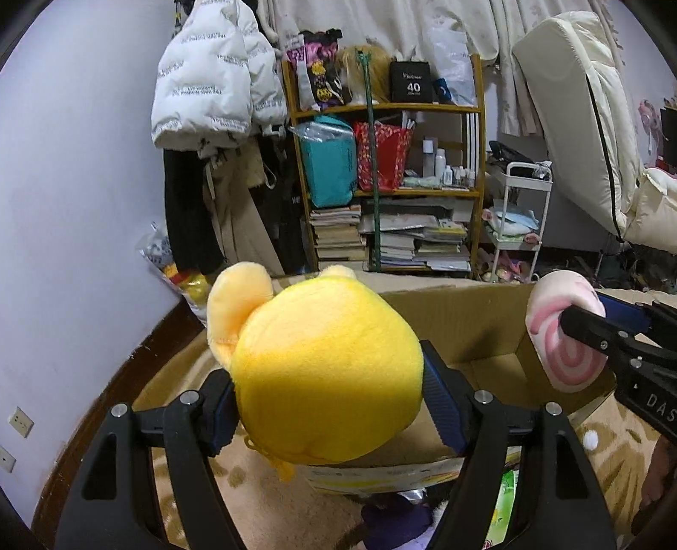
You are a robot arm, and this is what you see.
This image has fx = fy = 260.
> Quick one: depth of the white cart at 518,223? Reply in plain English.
The depth is 76.8 centimetres.
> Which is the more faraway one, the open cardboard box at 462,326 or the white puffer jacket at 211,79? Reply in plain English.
I'd go with the white puffer jacket.
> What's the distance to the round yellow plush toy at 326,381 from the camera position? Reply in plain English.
Maybe 8.0 centimetres.
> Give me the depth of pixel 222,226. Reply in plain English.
The camera is 90.4 centimetres from pixel 222,226.
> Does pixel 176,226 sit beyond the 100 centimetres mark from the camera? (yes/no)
No
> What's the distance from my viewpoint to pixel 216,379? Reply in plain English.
The camera is 8.2 centimetres from pixel 216,379.
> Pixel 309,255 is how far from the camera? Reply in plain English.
That's 111.1 centimetres.
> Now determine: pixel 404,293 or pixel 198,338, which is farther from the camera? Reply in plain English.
The more distant is pixel 198,338.
